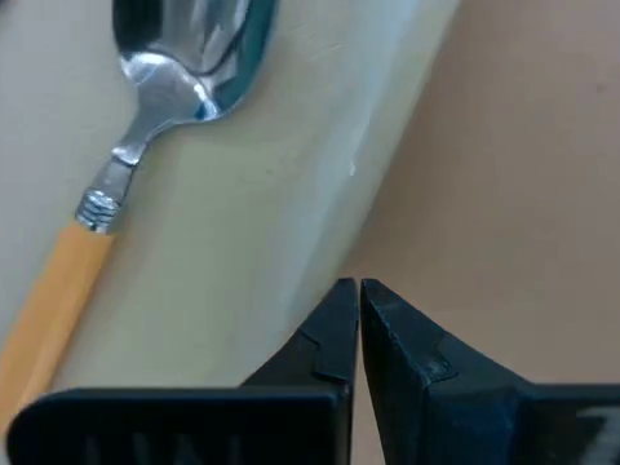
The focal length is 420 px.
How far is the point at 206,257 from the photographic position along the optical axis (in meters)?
0.140

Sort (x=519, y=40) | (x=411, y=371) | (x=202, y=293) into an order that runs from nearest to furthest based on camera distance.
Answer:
(x=411, y=371) → (x=519, y=40) → (x=202, y=293)

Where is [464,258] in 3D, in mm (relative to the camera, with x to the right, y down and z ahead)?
(49, 8, 131)

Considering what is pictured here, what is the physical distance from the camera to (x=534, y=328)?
13.7 centimetres

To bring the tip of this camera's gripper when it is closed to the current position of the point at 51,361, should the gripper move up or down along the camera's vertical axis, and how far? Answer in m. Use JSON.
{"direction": "down", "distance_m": 0.026}

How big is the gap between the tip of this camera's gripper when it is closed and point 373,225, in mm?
31

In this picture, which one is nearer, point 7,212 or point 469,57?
point 469,57

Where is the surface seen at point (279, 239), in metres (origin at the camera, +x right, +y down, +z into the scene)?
(-0.009, 0.002, 0.135)

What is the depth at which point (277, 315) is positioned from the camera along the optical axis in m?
0.142

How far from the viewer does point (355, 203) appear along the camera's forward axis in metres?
0.129

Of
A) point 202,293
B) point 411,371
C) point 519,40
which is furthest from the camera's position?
point 202,293

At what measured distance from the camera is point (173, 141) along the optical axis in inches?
5.06

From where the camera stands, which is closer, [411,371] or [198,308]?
[411,371]

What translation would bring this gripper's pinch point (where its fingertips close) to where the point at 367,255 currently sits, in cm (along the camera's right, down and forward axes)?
(0.4, -1.2, 2.6)

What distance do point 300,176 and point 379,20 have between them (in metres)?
0.048

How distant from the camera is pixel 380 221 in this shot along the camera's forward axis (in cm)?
13.0

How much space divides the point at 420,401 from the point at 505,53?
0.096 m

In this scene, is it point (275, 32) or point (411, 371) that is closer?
point (411, 371)

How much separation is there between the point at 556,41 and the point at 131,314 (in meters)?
0.157

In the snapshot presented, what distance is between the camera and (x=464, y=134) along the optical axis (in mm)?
120

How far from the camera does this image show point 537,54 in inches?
4.41

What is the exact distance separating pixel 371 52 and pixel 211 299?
92mm

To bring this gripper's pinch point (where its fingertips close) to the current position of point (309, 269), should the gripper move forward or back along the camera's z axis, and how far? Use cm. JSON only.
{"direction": "forward", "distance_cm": 2.8}

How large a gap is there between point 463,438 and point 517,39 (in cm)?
10.5

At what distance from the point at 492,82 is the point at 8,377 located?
189 mm

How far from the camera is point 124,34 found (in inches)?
4.64

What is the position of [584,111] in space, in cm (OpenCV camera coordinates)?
(7.7, -3.4, 11.5)
